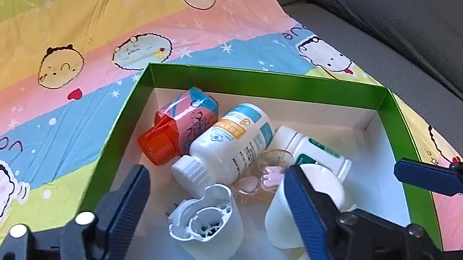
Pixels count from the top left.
Input: Distance, the white jar near (226, 149) to the green label near (312, 141)? (Unit: mm)
Output: Approx. 84 mm
Input: the white jar near (226, 149) how wide
(Unit: mm)
Output: Approx. 48 mm
Input: From end to end, how long is the white jar near (226, 149)? (Unit: mm)
Output: Approx. 100 mm
Input: Depth estimate for the white jar near (226, 149), please. (Unit: mm)
Output: Approx. 205 mm
